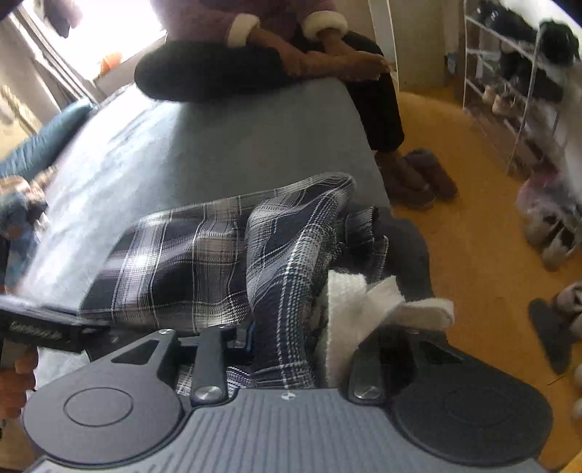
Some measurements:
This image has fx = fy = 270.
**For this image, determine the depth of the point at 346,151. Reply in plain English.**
Relative to the camera, the point at 346,151 sits at a depth of 0.386m.

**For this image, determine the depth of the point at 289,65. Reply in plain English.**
Relative to the camera, the point at 289,65 sits at a depth of 0.486m.

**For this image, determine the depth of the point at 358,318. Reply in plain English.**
Relative to the camera, the point at 358,318 sits at a depth of 0.084m.

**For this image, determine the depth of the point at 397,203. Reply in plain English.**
Relative to the camera, the point at 397,203 sits at a depth of 0.864m.

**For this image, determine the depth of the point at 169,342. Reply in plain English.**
Relative to the camera, the point at 169,342 sits at a depth of 0.076m.

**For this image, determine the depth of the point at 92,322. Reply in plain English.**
Relative to the camera, the point at 92,322 sits at a depth of 0.184m.

